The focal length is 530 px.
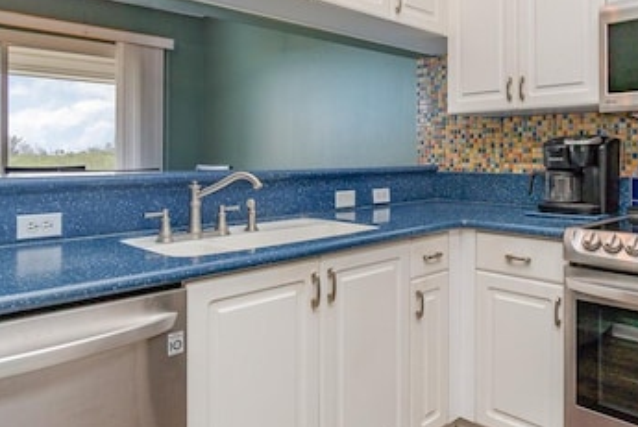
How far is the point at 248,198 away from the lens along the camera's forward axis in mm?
2198

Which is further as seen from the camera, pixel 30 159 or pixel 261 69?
pixel 261 69

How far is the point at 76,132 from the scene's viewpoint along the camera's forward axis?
241 cm

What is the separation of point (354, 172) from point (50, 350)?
5.19 ft

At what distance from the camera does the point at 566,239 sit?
5.67 feet

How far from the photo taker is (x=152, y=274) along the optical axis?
1316mm

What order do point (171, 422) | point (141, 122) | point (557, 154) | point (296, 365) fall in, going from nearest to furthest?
point (171, 422)
point (296, 365)
point (557, 154)
point (141, 122)

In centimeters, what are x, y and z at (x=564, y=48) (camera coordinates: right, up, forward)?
(101, 68, 200)

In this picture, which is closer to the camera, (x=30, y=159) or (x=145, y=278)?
(x=145, y=278)

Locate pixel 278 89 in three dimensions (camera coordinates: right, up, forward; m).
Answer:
(-0.21, 0.68, 2.89)

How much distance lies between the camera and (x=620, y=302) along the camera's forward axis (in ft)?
5.24

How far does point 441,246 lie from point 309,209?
0.63m

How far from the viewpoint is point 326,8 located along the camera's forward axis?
2.09m

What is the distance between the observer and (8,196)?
1.70m

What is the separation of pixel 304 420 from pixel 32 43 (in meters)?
1.72

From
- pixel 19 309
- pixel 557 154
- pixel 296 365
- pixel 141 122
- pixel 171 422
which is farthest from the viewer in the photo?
pixel 141 122

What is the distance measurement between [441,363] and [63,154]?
5.78 feet

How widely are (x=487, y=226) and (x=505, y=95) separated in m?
0.65

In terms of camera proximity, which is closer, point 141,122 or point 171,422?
point 171,422

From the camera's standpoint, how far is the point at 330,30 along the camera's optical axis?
8.10 ft

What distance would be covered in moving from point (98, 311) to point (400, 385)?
1119 mm

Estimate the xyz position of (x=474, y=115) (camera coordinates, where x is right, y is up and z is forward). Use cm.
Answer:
(81, 51, 261)

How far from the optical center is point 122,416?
1.33 metres
